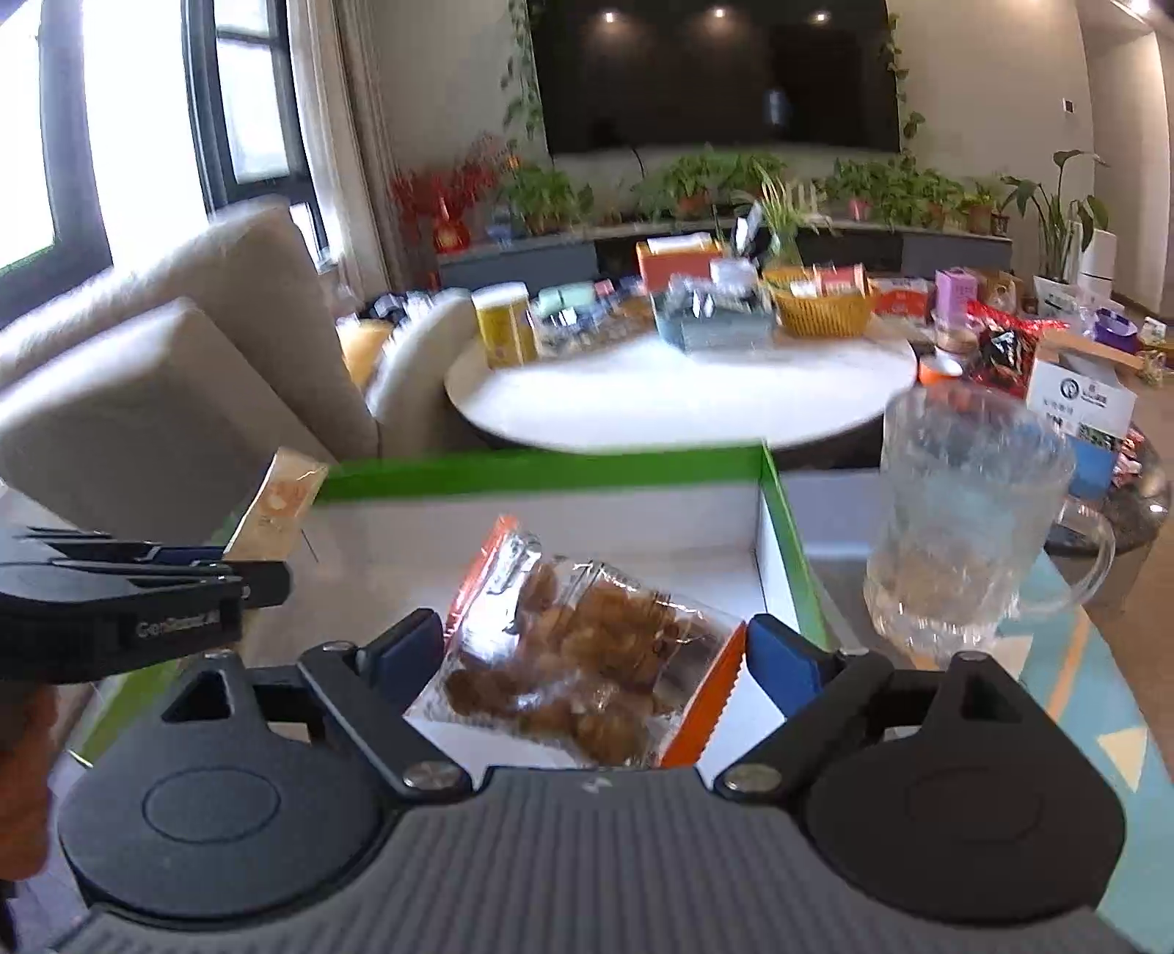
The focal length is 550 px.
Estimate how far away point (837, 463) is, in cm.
58.8
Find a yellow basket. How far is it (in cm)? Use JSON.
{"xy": [841, 316], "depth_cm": 76.4}
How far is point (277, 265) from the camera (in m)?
0.437
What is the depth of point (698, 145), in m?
1.965
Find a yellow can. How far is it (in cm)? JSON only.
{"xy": [503, 306], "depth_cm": 78.6}
